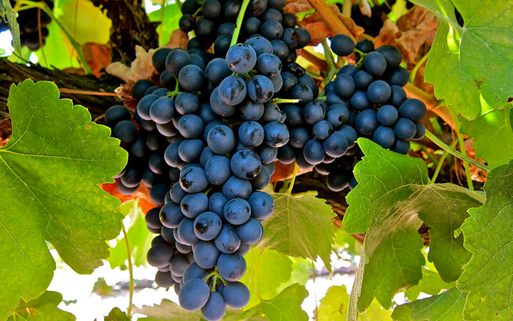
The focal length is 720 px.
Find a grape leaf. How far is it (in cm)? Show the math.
Pixel: (401, 223)
Edge pixels: (388, 307), (406, 156)
Size in pixels = √((406 - 388)² + (307 - 156)²) = 152 px
Actual size ≈ 8.1 cm
Depth = focal length · actual size / size in pixels = 720 · 8.1 / 152 = 38.4 cm
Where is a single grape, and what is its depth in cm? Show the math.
Pixel: (193, 294)
Edge pixels: (184, 308), (204, 281)
Size in pixels = √((204 - 184)² + (308 - 281)²) = 34 px
Actual size ≈ 1.5 cm
Depth = focal length · actual size / size in pixels = 720 · 1.5 / 34 = 31.8 cm
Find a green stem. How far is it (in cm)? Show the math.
Pixel: (129, 269)
Edge pixels: (122, 222), (129, 316)
Size in pixels = √((129 - 122)² + (316 - 222)²) = 94 px
Actual size ≈ 5.5 cm
Depth = focal length · actual size / size in pixels = 720 · 5.5 / 94 = 42.1 cm
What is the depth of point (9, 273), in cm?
34.8
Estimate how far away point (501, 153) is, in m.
0.42
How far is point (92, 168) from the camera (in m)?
0.35
